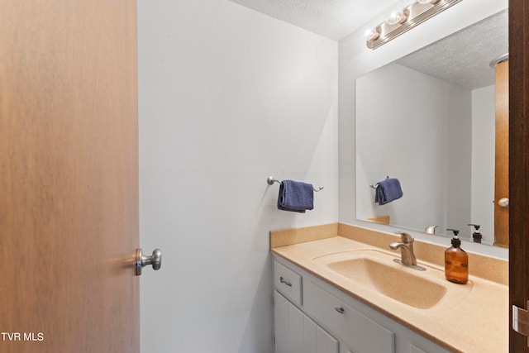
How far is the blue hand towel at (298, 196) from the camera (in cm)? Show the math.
Edges: (278, 196), (313, 196)
Actual size: about 22.6 cm
Size in pixels = 313 - 278 = 35 px
Focal length: about 220 px
Depth = focal length * actual size / size in pixels = 220 * 22.6 / 35 = 142.1 cm
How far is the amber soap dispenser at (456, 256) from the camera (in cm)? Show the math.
Edges: (455, 229), (457, 283)
Actual size: about 24.0 cm
Size in pixels = sqrt((457 - 455)^2 + (283 - 229)^2) = 54 px
Depth = focal length * actual size / size in pixels = 220 * 24.0 / 54 = 97.8 cm
